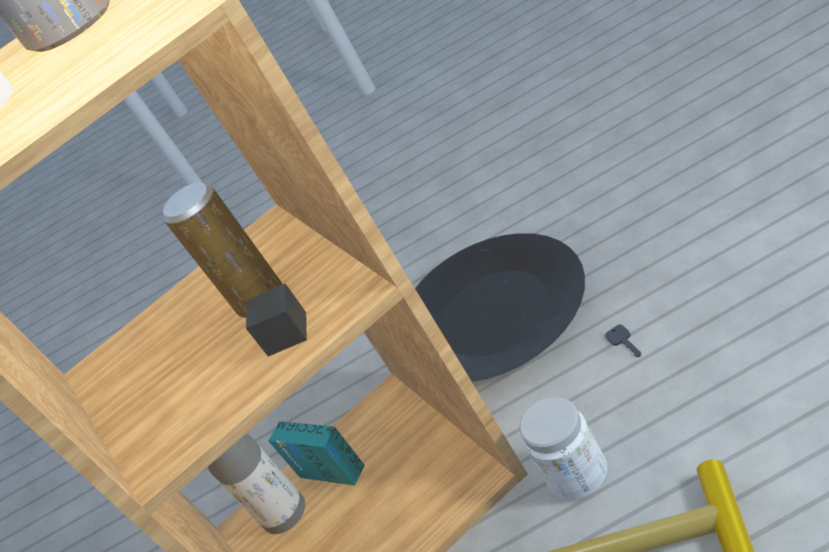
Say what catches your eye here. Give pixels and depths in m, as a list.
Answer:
- box (317, 452): 1.104 m
- cube (276, 320): 0.852 m

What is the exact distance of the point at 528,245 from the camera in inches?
51.42

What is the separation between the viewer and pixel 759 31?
1.456 m

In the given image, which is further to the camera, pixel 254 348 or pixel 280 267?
pixel 280 267

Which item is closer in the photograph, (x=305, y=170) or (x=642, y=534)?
(x=305, y=170)

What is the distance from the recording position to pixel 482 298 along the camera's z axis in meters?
1.287

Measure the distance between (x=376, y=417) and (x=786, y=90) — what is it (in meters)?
0.715

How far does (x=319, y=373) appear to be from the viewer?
1.327 m

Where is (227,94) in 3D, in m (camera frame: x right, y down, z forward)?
(-0.169, -0.165, 0.880)

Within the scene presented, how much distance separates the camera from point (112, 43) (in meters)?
0.737

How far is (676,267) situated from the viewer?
1.180 metres

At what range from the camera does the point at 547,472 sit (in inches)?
38.53

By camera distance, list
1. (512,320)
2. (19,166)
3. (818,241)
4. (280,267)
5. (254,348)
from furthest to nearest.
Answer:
(512,320) > (818,241) > (280,267) > (254,348) > (19,166)

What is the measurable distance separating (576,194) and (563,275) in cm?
17.6

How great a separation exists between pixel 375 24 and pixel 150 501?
1.469 meters

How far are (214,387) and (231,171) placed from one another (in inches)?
41.55

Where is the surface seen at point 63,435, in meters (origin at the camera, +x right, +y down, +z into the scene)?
(-0.269, 0.122, 0.745)

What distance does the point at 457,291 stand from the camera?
1.318 metres
